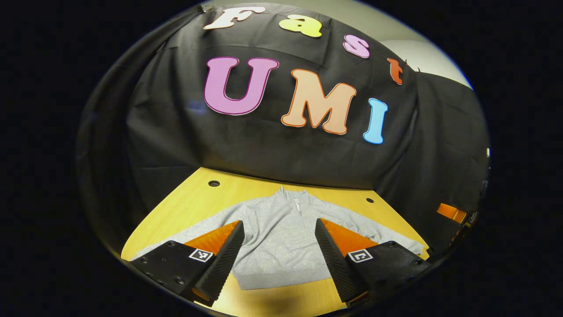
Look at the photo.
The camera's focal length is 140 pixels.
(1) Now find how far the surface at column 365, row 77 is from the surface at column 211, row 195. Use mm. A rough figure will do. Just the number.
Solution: 934
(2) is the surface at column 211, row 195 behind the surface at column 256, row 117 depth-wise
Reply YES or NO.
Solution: NO
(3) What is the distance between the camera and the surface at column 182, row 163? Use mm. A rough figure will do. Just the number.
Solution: 598
